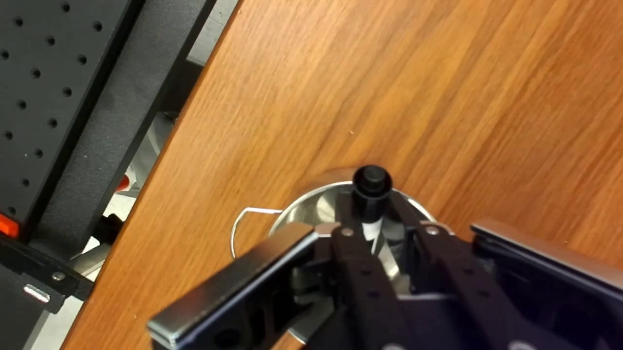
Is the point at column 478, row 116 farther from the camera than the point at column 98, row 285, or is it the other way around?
The point at column 98, row 285 is farther.
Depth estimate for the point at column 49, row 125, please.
Its depth is about 10.0 inches.
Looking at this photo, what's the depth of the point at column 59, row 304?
Depth: 9.5 inches.
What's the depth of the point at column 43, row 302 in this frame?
I'd estimate 9.5 inches.
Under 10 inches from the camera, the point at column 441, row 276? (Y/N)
Y
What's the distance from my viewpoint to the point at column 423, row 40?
Maybe 8.7 inches.
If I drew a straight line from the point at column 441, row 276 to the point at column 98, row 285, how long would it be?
About 10.1 inches, straight-line.
